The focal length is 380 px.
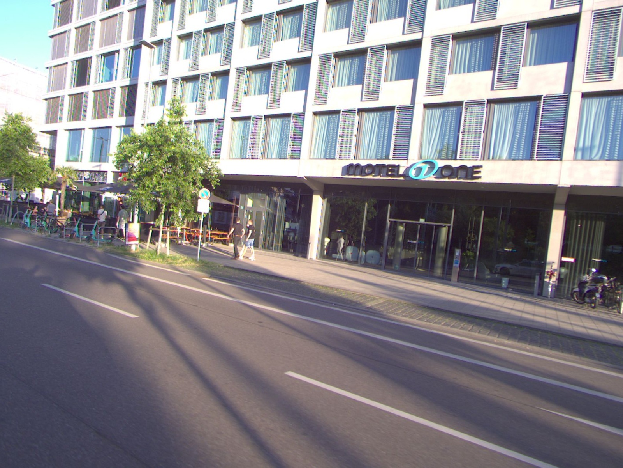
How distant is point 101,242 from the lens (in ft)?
60.9

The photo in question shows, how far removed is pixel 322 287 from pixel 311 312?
3993 millimetres

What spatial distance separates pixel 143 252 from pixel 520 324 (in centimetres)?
1364

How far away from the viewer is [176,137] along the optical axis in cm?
1477

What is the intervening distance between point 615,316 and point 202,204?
15069mm

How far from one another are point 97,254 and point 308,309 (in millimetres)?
10235

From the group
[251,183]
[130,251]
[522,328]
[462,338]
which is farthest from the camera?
[251,183]

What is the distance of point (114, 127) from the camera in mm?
32501

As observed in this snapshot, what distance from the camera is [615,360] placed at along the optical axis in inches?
306

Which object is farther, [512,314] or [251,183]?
[251,183]

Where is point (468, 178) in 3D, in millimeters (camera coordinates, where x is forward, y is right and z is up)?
(15878, 6414, 2169)

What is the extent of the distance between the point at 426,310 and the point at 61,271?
968cm

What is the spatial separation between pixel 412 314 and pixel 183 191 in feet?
32.4

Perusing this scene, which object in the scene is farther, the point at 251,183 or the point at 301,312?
the point at 251,183

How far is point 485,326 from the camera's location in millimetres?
9581

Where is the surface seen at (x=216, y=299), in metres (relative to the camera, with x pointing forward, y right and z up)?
(8.68, -2.17, -1.44)

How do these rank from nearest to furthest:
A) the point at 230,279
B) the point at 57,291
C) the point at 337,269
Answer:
the point at 57,291 < the point at 230,279 < the point at 337,269

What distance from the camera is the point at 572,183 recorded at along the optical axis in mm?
14143

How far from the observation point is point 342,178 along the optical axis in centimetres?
1887

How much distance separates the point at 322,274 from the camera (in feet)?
50.7

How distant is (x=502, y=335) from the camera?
351 inches

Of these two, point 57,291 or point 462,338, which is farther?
point 462,338

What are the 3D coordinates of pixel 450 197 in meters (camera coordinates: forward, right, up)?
(18.49, 6.60, 1.64)
